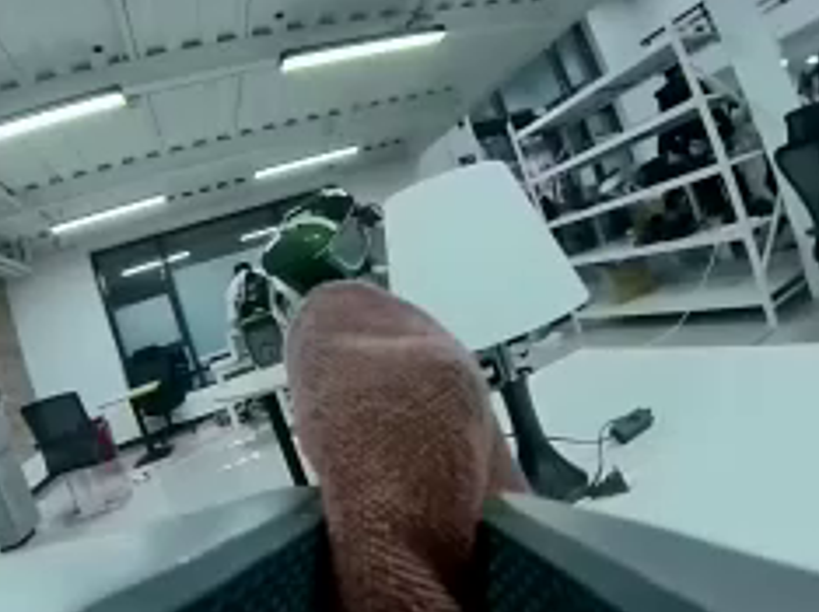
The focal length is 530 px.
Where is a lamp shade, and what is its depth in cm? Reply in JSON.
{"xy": [474, 250], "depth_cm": 51.3}
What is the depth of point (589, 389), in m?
0.863
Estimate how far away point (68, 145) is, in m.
3.922
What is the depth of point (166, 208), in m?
5.118
